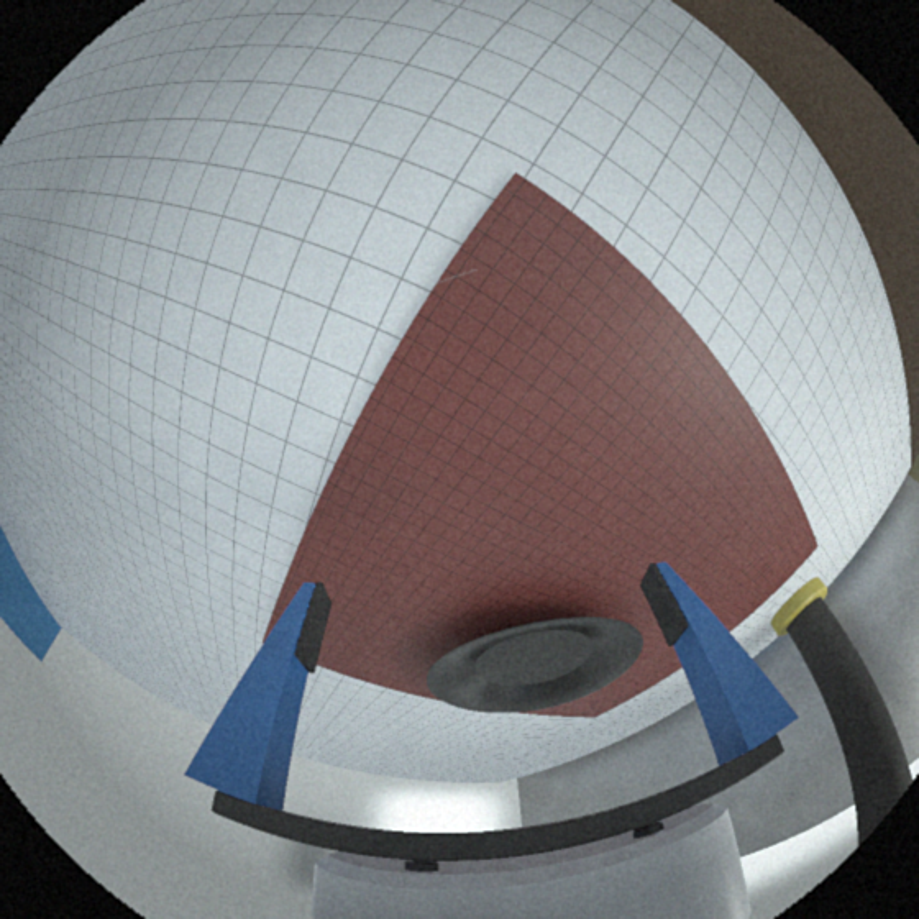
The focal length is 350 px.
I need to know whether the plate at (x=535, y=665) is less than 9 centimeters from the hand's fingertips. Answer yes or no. no
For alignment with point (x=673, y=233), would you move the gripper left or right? right
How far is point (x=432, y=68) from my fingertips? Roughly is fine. around 19 centimeters
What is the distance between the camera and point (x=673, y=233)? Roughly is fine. around 10 centimeters
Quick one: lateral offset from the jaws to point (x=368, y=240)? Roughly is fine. 4 centimeters to the left
